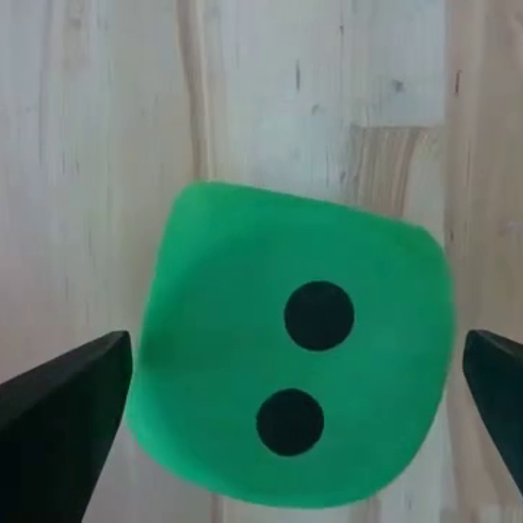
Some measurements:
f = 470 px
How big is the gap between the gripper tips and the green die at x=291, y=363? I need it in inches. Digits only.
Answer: 0.2
